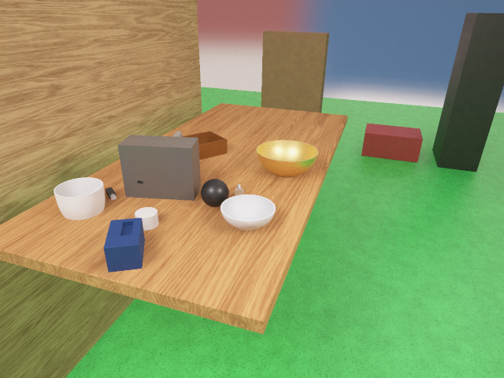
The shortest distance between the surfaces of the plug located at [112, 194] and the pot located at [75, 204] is 20 mm.
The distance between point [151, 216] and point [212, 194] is 143 mm.
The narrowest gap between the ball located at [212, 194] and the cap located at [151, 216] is 109 mm.
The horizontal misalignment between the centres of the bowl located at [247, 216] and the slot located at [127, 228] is 249 mm.
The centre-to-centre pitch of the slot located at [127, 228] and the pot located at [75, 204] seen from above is 220 mm.
